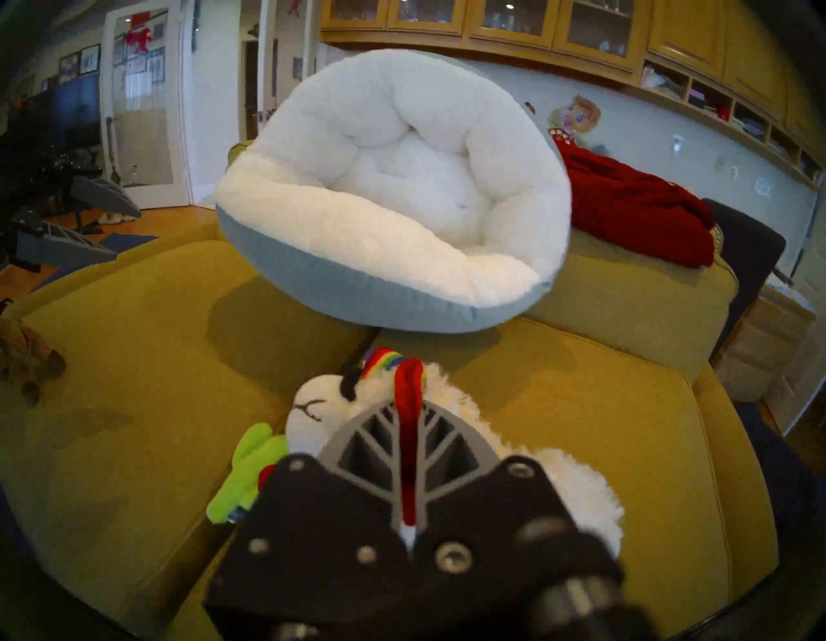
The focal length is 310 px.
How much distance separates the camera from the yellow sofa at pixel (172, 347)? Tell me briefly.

Depth: 0.394m.

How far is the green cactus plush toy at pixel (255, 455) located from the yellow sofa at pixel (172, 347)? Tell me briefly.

Approximately 0.217m.

